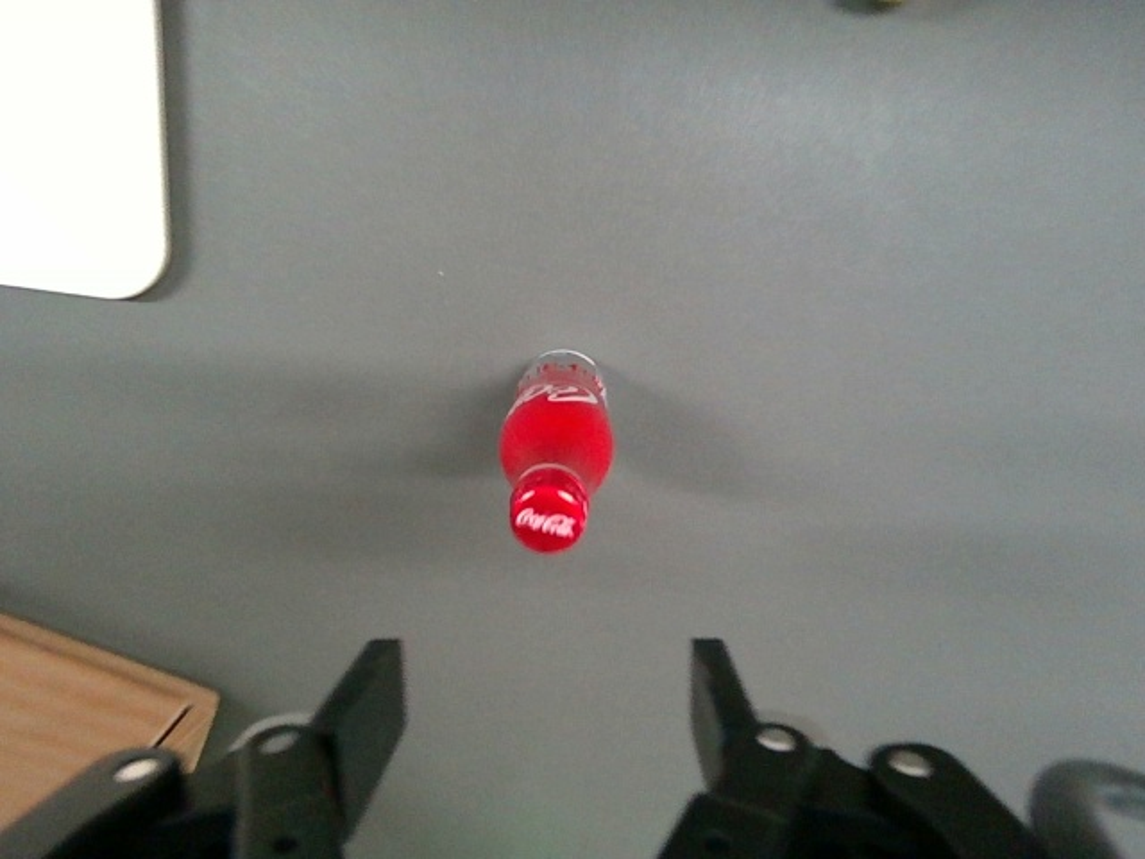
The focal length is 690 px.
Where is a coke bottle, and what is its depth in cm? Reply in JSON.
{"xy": [555, 433], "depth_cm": 27.8}
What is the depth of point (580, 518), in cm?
23.7
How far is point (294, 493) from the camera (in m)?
0.433
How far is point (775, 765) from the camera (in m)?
0.095
